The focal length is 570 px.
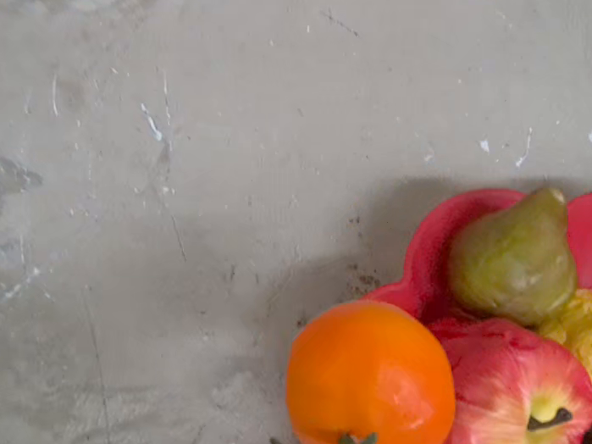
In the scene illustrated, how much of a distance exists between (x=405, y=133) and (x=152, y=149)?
0.148 metres

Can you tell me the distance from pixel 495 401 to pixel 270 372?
111mm

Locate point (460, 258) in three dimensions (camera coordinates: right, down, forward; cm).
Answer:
(7.2, 1.6, 25.0)

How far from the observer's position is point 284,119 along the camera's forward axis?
0.343 m

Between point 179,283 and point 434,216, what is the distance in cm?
12.8

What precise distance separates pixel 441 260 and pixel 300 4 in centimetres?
20.6

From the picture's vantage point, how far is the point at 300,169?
1.073 feet

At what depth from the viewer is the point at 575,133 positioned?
36.4 centimetres

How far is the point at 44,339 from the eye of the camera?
264 mm

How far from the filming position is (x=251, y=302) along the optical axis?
0.285 meters

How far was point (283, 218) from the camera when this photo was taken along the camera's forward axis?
1.018ft

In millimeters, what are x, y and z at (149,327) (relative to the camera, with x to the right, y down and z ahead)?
(-71, 49, 273)

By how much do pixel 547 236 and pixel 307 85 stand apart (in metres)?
0.181

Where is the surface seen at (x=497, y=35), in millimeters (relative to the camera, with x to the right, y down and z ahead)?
(134, -113, 398)

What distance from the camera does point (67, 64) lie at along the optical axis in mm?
344

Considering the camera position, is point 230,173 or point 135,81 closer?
point 230,173

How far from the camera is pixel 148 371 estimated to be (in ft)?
0.860

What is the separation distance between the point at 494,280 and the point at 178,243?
156 millimetres

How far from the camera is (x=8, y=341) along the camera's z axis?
26.2 cm
